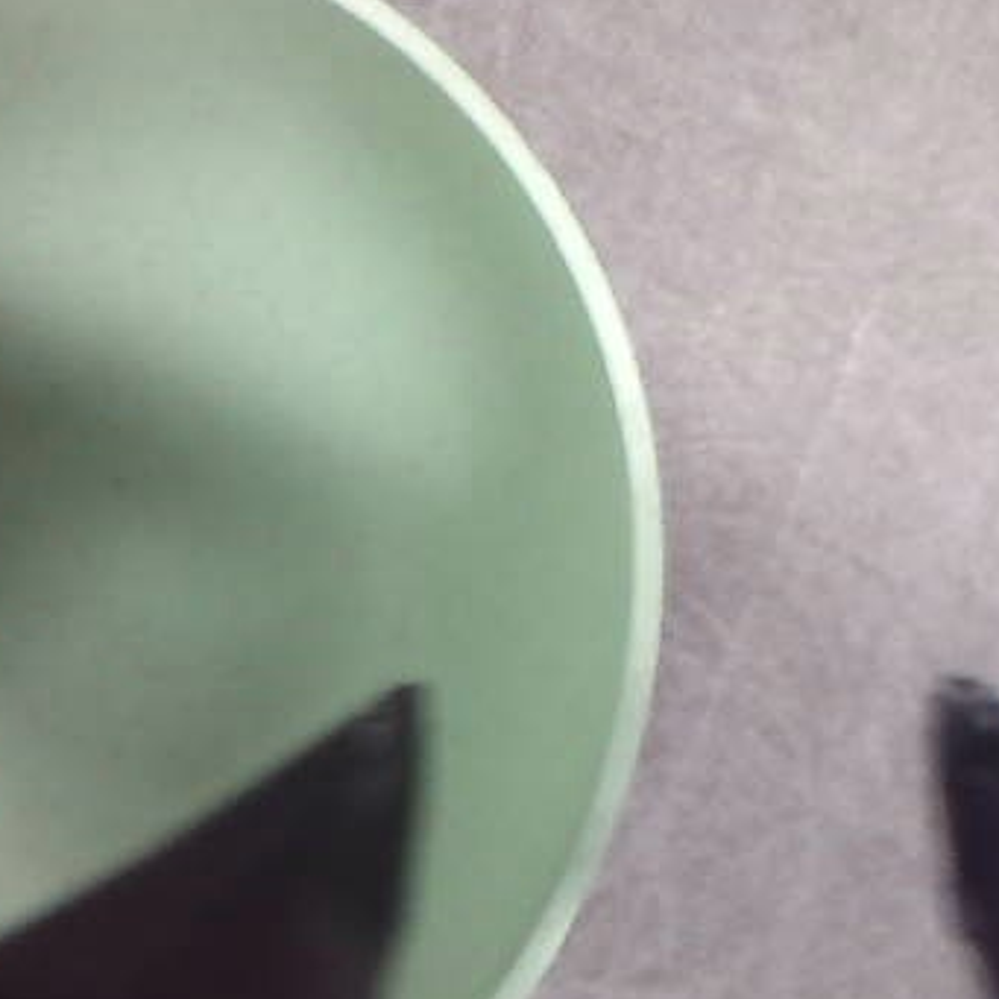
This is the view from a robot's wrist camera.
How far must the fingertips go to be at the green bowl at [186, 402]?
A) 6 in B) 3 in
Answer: A
